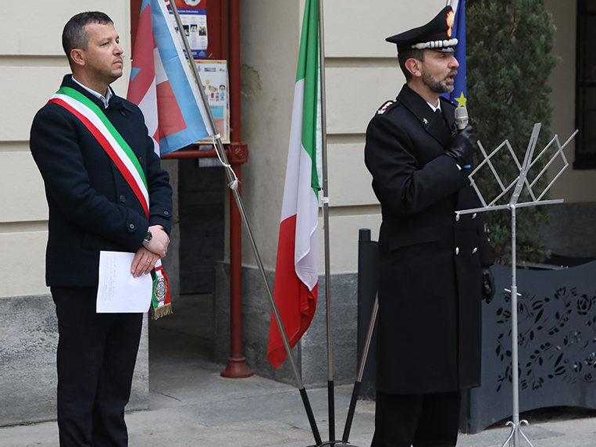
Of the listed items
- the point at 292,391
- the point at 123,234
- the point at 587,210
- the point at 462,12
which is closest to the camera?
the point at 123,234

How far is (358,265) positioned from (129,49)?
5.78 ft

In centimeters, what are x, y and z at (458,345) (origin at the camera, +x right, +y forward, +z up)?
(68, 511, -52)

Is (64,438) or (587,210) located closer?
(64,438)

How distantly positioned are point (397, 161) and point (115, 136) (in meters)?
1.15

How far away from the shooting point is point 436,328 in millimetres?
5064

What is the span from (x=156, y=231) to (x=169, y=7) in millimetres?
1659

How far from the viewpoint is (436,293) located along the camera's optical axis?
5.06m

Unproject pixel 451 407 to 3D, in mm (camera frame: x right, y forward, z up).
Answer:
(658, 5213, -791)

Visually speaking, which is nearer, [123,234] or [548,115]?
[123,234]

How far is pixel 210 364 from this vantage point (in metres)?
8.04

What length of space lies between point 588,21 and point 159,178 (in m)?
8.43

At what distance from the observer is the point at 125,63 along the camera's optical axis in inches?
265

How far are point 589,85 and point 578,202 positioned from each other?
127 centimetres

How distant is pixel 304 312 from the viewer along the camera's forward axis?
582cm

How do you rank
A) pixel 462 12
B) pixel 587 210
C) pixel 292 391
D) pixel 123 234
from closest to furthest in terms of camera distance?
pixel 123 234, pixel 462 12, pixel 292 391, pixel 587 210

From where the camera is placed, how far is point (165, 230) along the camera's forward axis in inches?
195

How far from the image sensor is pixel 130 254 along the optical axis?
15.8 feet

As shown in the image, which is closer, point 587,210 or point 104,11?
point 104,11

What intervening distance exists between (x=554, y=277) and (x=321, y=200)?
4.25 ft

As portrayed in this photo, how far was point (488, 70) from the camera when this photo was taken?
6.47 meters

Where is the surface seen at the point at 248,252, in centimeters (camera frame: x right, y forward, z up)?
(-32, 778, -18)

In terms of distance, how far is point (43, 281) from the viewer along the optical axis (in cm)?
652
